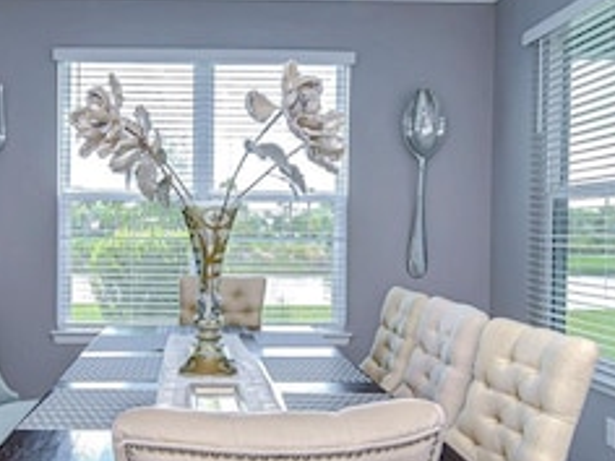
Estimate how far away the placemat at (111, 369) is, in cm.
238.9
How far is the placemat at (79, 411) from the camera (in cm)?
192.8
